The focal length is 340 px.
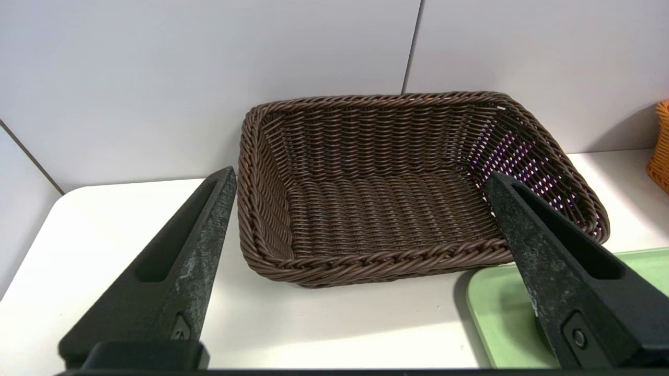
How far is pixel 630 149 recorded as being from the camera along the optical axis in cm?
48.7

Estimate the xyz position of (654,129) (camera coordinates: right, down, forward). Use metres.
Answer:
(0.445, -0.084, 0.463)

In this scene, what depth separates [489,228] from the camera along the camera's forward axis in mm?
367

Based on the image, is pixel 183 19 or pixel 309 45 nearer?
pixel 183 19

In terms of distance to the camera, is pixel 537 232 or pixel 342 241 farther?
pixel 342 241

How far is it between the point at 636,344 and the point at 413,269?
178mm

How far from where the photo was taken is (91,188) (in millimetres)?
401

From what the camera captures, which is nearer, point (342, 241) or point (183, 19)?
point (183, 19)

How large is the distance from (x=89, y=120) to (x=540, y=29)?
463 mm

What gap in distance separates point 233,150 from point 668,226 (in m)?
0.519

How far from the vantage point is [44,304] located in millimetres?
307

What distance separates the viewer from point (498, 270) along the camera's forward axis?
0.336 meters

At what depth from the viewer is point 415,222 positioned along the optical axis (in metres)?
0.368

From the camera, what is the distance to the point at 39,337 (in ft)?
0.945

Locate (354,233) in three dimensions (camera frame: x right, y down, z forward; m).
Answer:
(0.021, 0.045, 0.355)

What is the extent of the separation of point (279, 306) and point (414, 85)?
10.38 inches

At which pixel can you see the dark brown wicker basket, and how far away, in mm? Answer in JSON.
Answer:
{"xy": [386, 209], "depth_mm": 379}

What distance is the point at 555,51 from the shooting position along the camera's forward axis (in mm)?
352
